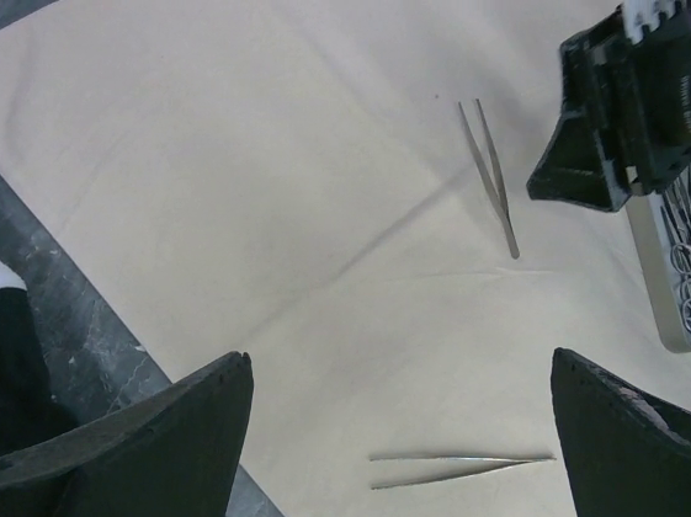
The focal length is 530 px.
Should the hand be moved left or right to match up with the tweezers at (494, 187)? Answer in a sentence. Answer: In the photo, the tweezers at (494, 187) is found to the right of the gripper.
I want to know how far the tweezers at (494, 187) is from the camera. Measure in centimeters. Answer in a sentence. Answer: The camera sees the tweezers at (494, 187) at a depth of 43.8 cm.
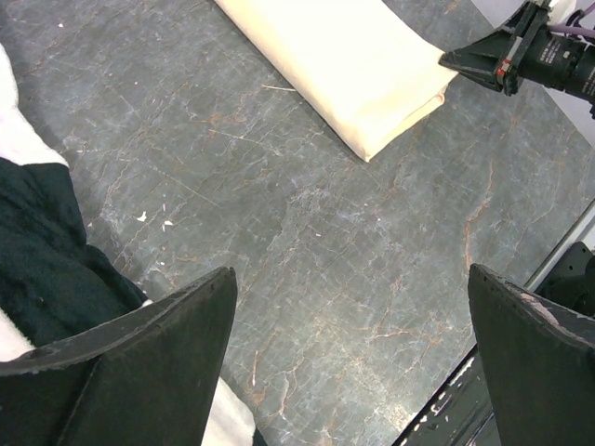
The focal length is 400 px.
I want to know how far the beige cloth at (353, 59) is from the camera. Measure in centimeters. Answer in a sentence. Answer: The camera sees the beige cloth at (353, 59) at a depth of 49.2 cm.
